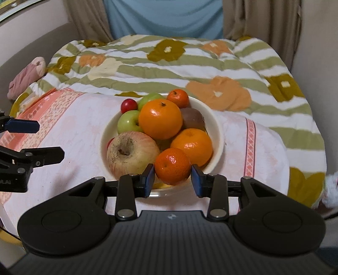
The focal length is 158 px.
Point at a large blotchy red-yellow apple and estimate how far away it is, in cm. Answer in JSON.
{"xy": [131, 155], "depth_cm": 18.0}
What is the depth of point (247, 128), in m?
0.267
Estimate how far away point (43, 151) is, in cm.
11.5
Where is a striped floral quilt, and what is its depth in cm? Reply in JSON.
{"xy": [190, 61], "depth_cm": 74.6}
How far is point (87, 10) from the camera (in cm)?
104.8
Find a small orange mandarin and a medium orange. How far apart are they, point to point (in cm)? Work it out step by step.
Small orange mandarin: at (173, 165), depth ≈ 13.0 cm
Medium orange: at (192, 146), depth ≈ 20.2 cm
Gap across the image ≈ 2.7 cm
Depth gap = 20.2 − 13.0 = 7.2 cm
Distance = √(gap across the image² + depth gap²) = √(2.7² + 7.2²) = 7.7 cm
